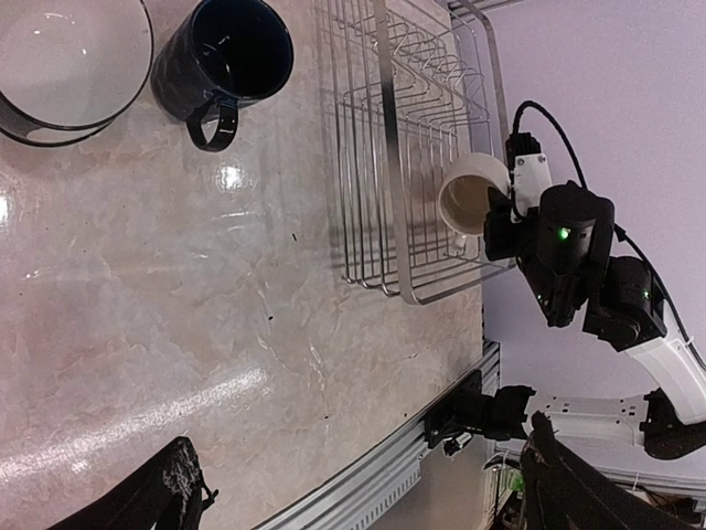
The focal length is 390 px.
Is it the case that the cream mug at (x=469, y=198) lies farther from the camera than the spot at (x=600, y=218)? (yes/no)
Yes.
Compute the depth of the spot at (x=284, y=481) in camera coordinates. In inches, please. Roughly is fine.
About 15 inches.
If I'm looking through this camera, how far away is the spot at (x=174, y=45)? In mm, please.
About 222 millimeters.
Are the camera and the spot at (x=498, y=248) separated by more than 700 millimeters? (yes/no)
No.
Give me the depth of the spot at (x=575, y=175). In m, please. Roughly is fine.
About 0.64 meters.
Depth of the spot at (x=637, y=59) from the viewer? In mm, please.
About 502 millimeters.
